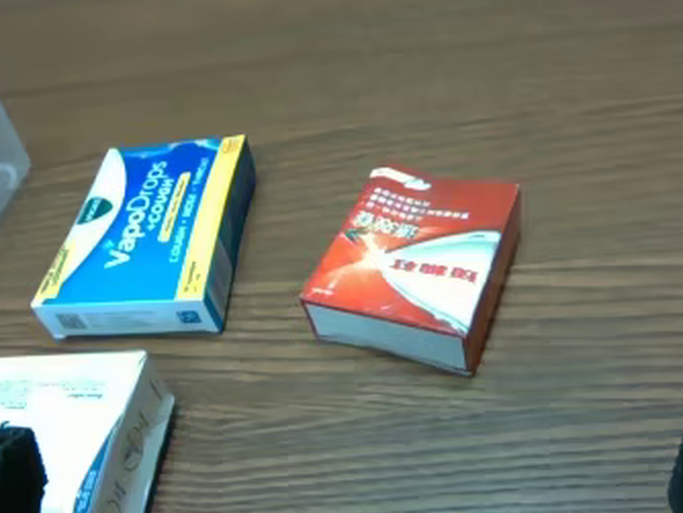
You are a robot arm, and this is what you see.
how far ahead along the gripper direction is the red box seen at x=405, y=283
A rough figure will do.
16 cm
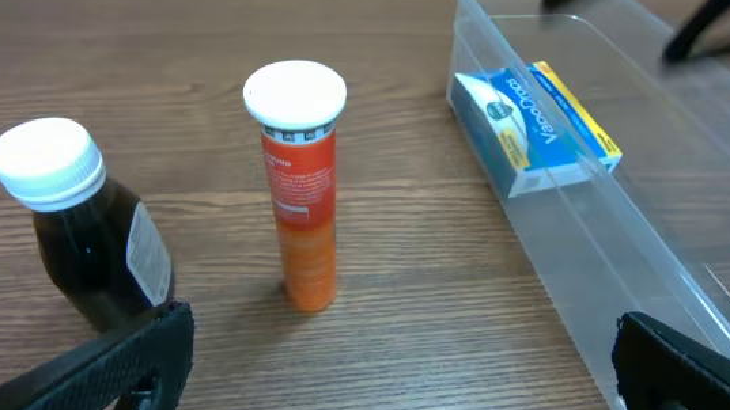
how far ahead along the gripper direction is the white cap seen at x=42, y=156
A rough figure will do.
6 cm
